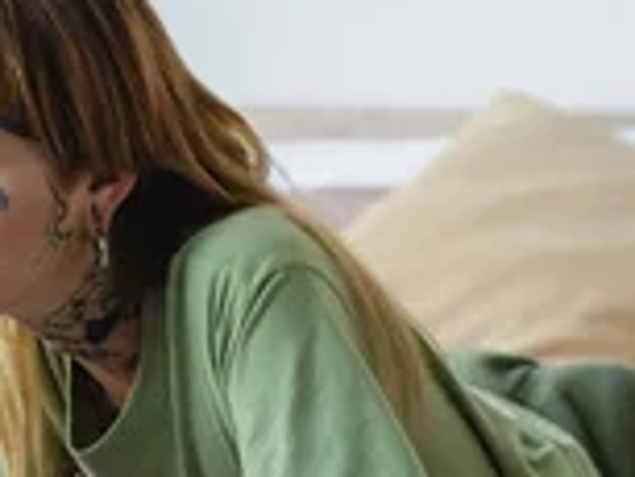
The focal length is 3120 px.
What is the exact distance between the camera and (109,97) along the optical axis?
5.65 feet

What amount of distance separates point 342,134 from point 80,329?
1.94 m

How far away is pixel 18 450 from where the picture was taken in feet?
6.41

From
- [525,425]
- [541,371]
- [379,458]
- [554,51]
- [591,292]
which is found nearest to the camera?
[379,458]

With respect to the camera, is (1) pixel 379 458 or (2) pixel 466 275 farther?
(2) pixel 466 275

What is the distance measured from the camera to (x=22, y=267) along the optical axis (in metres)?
1.71

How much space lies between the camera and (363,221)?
10.5ft

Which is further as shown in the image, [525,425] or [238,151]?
[525,425]

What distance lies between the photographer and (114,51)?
67.4 inches

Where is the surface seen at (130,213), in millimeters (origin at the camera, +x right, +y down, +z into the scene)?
(-109, -15, 1818)

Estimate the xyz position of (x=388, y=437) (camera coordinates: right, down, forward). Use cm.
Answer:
(4, 10, 162)

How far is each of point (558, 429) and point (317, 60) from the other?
159 centimetres

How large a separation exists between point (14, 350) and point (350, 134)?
1818 millimetres

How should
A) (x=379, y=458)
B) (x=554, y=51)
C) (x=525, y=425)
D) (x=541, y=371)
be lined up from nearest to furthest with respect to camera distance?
1. (x=379, y=458)
2. (x=525, y=425)
3. (x=541, y=371)
4. (x=554, y=51)

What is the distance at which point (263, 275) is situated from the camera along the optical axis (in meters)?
1.68

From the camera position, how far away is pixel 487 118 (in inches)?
131

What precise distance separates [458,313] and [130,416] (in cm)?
123

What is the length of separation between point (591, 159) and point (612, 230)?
15 centimetres

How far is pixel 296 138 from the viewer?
12.2 ft

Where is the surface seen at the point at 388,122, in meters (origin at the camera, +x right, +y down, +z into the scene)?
(0.08, -0.14, 3.68)

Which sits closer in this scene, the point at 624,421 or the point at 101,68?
the point at 101,68

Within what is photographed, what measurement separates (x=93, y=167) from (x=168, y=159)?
52mm

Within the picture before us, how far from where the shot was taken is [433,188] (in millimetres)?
3191
